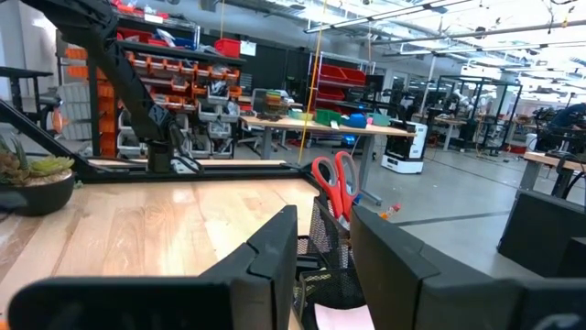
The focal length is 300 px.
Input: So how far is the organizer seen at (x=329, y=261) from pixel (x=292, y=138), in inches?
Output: 177
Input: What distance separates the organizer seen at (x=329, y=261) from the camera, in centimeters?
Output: 39
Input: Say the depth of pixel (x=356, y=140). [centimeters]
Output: 423
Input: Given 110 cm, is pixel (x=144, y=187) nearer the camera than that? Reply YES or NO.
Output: YES.
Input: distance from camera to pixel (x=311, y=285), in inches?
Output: 13
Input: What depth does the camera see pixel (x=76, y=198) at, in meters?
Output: 0.53
